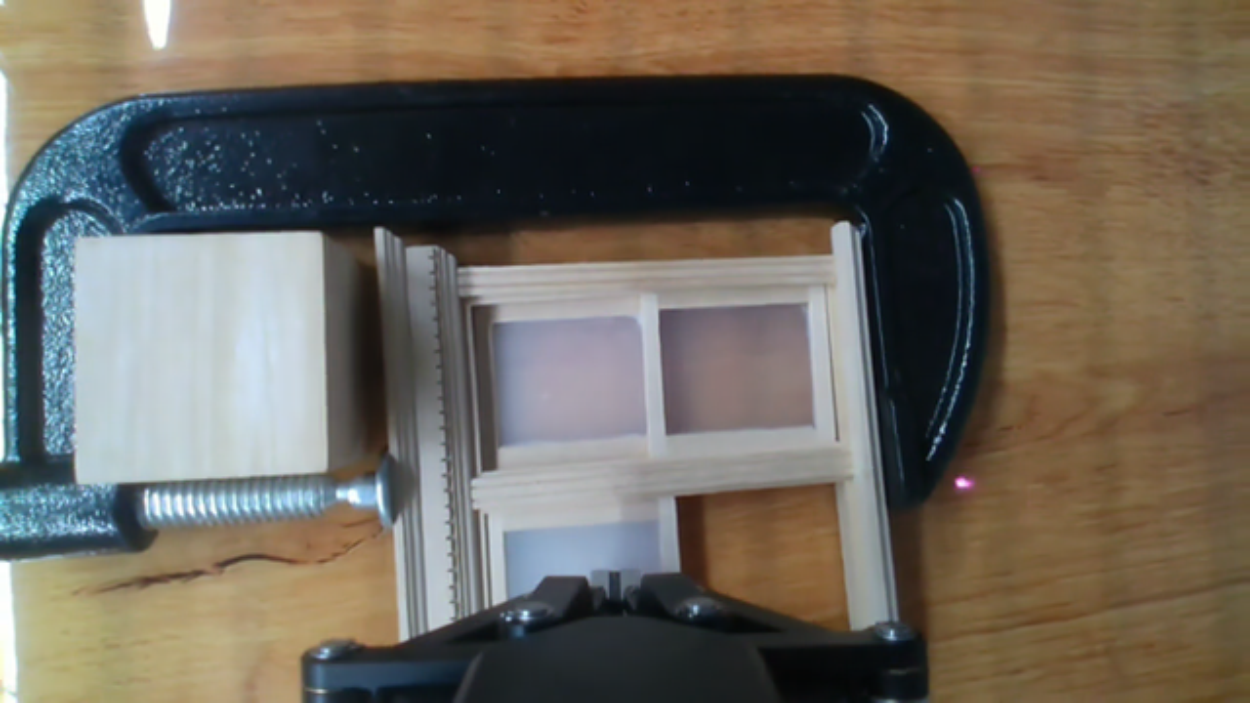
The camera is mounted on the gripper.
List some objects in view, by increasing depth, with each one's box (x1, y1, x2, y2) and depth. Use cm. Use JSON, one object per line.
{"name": "wooden block", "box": [74, 232, 365, 484], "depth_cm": 22.0}
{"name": "miniature wooden window frame", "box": [377, 223, 896, 637], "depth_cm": 26.4}

